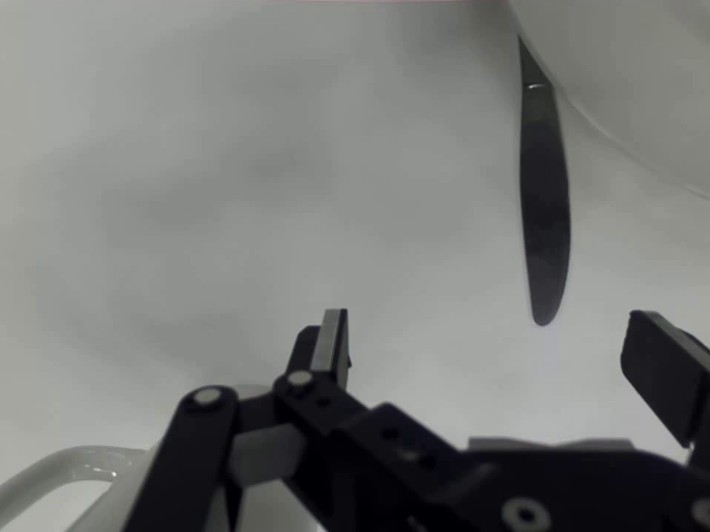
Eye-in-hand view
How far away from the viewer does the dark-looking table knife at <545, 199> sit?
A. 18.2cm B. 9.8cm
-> A.
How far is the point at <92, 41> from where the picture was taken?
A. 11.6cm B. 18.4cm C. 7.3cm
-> B.
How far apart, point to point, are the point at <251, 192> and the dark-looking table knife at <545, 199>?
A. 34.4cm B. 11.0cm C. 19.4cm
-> B.
